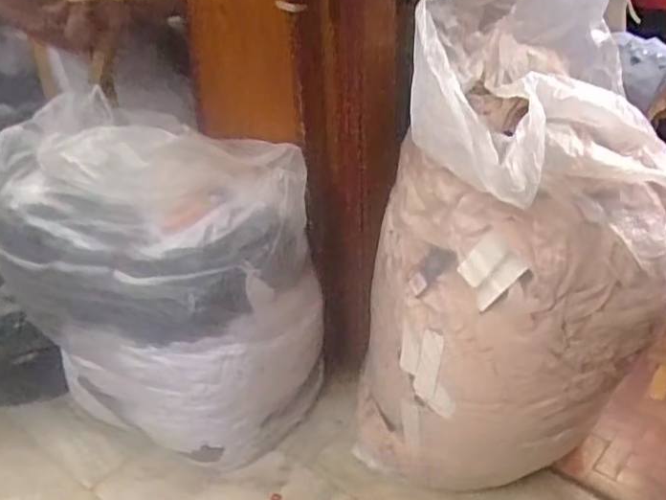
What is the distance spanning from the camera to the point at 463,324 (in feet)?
3.48

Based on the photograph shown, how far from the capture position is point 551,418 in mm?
1033

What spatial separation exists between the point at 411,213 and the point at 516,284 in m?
0.26

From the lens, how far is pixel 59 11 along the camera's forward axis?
3.818 feet

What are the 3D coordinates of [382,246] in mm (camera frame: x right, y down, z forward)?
(93, -6, 1226)

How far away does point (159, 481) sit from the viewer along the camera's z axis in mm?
1338

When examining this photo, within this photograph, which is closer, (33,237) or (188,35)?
(33,237)

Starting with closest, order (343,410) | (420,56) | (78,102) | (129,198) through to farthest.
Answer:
1. (420,56)
2. (129,198)
3. (78,102)
4. (343,410)

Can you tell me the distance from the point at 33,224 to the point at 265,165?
1.347 feet

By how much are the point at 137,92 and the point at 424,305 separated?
0.94 m

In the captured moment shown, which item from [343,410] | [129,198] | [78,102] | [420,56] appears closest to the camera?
[420,56]

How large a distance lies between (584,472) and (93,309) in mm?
969

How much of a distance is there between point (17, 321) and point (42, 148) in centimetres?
35.8

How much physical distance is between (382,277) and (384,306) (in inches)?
2.20

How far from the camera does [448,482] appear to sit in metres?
1.23

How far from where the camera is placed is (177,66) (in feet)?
4.95

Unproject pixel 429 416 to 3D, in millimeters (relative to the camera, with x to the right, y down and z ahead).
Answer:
(171, 293, 1158)

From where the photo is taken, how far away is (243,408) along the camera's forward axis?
1.29m

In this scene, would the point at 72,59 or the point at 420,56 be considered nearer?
the point at 420,56

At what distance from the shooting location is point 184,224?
116.3 cm

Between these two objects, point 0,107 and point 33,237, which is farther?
point 0,107

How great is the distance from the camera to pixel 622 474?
1247 mm

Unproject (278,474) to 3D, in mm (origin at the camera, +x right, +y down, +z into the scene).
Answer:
(-105, 445, 1324)
